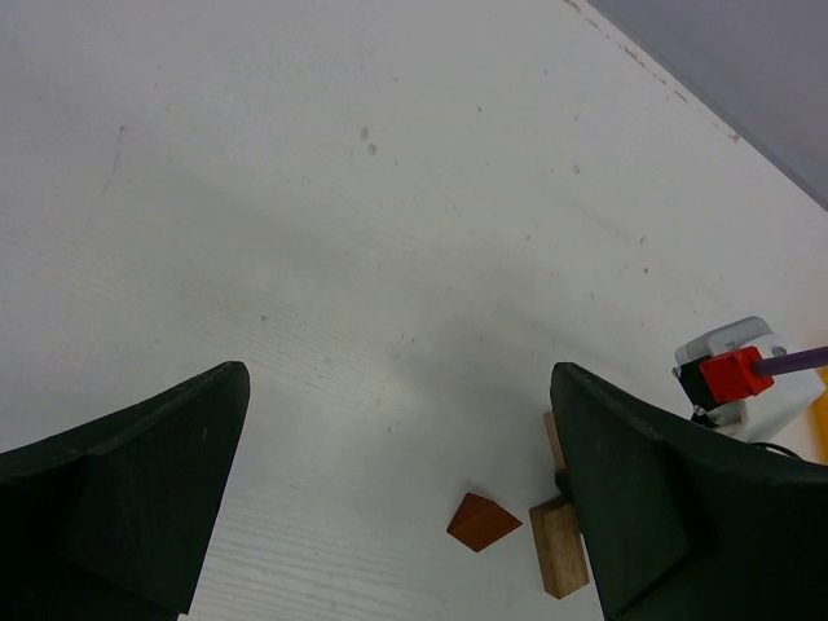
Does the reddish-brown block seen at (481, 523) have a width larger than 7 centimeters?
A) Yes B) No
B
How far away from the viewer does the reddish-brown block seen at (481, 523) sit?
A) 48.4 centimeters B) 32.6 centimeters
B
